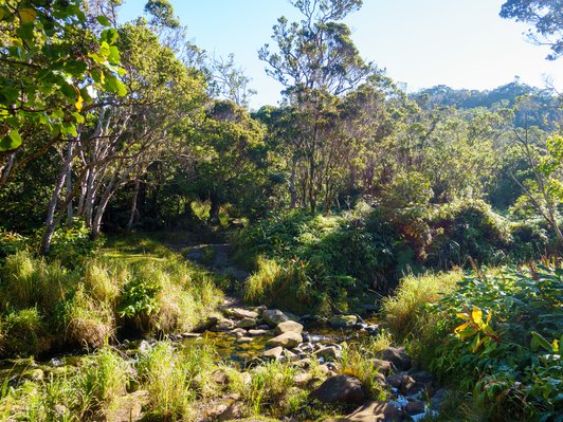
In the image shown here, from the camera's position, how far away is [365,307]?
1056 cm

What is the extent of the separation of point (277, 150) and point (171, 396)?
15.2 meters

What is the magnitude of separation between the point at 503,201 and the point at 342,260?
50.5ft

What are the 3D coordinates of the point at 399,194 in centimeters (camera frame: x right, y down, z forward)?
(439, -63, 1472)

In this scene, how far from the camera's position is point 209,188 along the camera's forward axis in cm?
1865

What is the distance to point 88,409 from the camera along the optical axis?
4.22m

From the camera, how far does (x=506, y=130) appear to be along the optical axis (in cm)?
2707

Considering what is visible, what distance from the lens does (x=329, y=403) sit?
4.44 metres

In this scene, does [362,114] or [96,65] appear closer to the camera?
[96,65]

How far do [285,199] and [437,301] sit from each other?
50.6 ft

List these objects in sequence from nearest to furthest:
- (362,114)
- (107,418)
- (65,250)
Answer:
(107,418) < (65,250) < (362,114)

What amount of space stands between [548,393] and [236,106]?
62.6 feet

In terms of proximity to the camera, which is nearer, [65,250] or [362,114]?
[65,250]

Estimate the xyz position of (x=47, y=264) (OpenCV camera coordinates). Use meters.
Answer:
(-4.90, 1.13, 8.55)

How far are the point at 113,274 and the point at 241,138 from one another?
11.3 meters

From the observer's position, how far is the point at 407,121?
22.8 m

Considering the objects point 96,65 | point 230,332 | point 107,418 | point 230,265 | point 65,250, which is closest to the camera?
point 96,65

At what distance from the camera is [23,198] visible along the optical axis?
1449 centimetres

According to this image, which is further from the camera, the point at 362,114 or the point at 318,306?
the point at 362,114

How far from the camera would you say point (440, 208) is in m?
14.4

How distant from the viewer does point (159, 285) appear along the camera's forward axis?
7973 mm

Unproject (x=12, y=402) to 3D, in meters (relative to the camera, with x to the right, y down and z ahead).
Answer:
(-2.70, 1.93, 4.11)

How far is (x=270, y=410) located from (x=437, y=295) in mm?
3882
